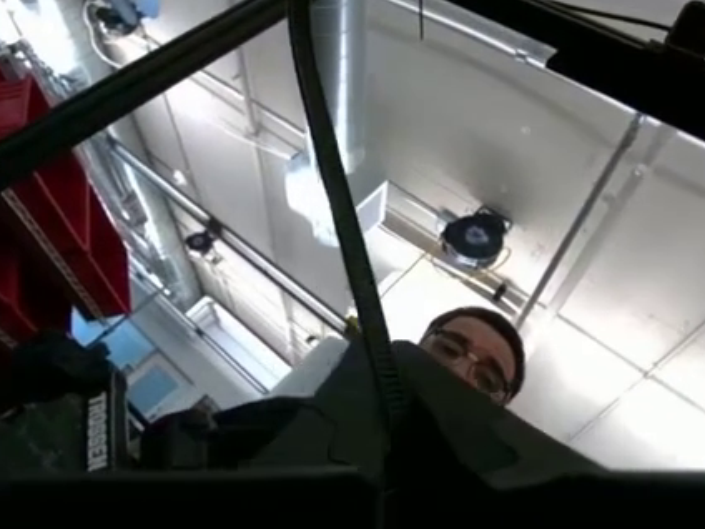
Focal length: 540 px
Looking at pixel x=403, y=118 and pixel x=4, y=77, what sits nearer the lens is pixel x=4, y=77.
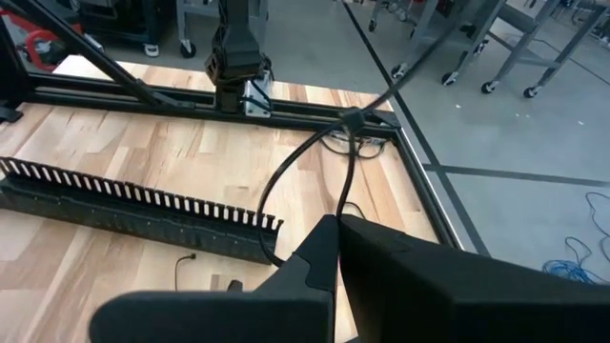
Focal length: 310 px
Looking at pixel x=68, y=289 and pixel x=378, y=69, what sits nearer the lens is pixel x=68, y=289.
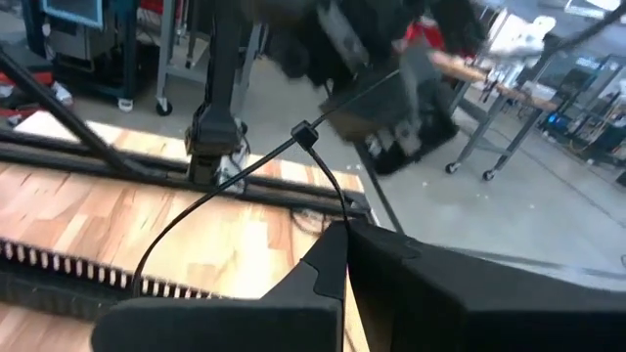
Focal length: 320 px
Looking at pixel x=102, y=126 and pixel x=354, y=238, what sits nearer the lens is pixel x=354, y=238.
